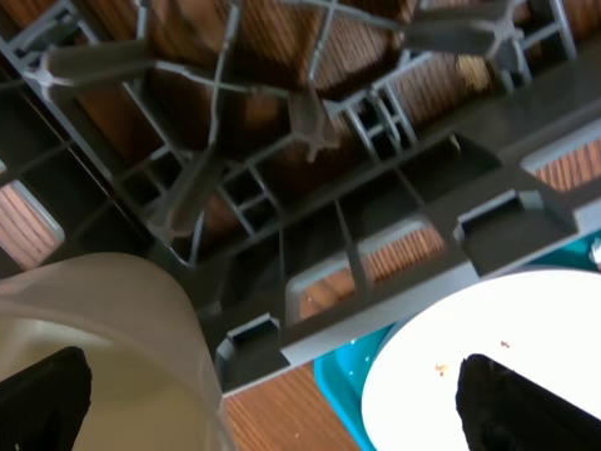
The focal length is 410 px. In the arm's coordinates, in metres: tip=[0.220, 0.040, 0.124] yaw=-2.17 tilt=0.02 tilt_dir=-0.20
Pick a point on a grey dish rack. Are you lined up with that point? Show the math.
Grey dish rack: pixel (501, 218)
Spot straight below the gripper: (276, 192)
Offset right in the picture ≈ 0.075 m
Offset up in the picture ≈ 0.018 m, after correcting for the viewing angle (in raw pixels, the point is below the landing spot)
Picture right, in the arm's axes = (cos(yaw), sin(yaw)) = (cos(-2.17), sin(-2.17)) = (-0.564, -0.826)
Picture up, in the arm's axes = (-sin(yaw), cos(yaw)) = (0.826, -0.564)
Move = offset right * picture right + offset up * picture up = 0.075 * (-0.564, -0.826) + 0.018 * (0.826, -0.564) = (-0.027, -0.072) m
New position = tip + move = (0.220, 0.040) + (-0.027, -0.072) = (0.193, -0.032) m
Length of the move = sqrt((-0.027)^2 + (-0.072)^2) = 0.077 m
Lined up (within 0.02 m)? 0.077 >= 0.02, so no
